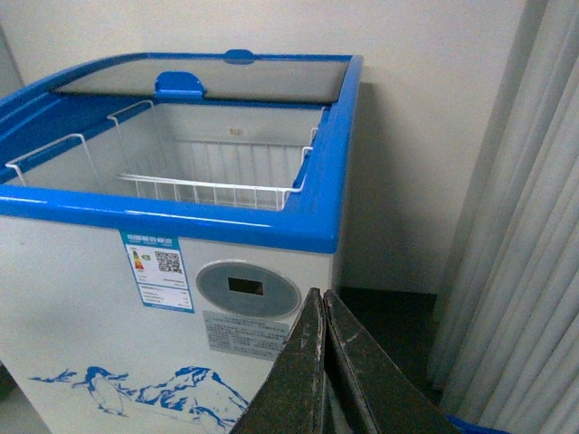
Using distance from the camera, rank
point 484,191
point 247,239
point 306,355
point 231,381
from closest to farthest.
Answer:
point 306,355 → point 247,239 → point 231,381 → point 484,191

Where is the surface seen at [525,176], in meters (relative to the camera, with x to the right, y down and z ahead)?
(0.412, -0.078, 0.625)

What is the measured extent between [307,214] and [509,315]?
20.68 inches

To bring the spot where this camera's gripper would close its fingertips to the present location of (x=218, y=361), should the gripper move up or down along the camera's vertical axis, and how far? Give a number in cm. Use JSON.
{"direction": "down", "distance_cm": 15.6}

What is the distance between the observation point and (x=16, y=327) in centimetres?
51.5

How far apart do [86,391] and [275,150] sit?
614mm

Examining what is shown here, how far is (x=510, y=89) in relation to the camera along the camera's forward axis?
732 mm

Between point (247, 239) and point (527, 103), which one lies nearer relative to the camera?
point (247, 239)

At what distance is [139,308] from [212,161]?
1.855 feet

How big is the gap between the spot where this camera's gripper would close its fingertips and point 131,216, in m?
0.31

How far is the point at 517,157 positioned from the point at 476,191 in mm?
277

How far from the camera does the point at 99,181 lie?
69.8cm

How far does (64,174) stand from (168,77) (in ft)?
0.85

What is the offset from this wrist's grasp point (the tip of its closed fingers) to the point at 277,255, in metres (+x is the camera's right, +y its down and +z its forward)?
(-0.020, 0.010, 0.249)

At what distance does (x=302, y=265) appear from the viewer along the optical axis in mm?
350

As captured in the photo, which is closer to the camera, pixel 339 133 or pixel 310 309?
pixel 310 309

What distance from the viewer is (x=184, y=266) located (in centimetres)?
38.4

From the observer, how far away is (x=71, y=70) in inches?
26.96

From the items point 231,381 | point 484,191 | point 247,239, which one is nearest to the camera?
point 247,239

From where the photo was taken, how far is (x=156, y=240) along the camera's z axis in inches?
14.61

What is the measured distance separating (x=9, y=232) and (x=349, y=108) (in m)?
0.47

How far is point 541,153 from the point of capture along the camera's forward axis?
1.872ft

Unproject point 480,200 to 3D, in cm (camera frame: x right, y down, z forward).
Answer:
(45.0, -5.0, 84.4)

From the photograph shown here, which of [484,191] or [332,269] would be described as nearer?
[332,269]

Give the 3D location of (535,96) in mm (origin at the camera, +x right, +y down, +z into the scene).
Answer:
(402, -205, 584)

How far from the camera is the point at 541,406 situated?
0.56 meters

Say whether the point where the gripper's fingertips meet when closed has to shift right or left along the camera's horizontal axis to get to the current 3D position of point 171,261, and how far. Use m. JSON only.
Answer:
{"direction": "left", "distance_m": 0.134}
